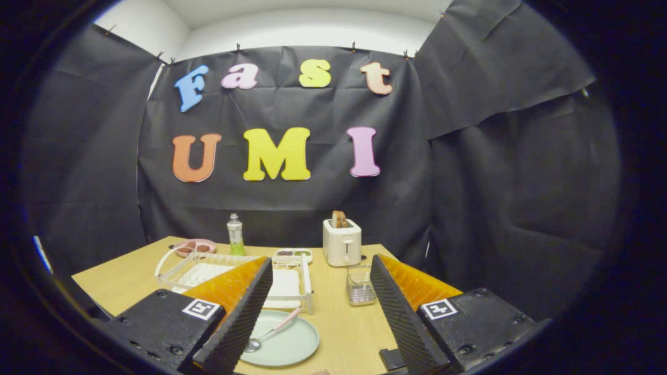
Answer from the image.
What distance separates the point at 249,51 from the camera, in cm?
92.1
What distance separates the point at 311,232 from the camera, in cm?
102.6
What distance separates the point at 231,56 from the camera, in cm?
90.4
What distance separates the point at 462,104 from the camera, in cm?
72.9
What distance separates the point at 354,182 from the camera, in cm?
105.5
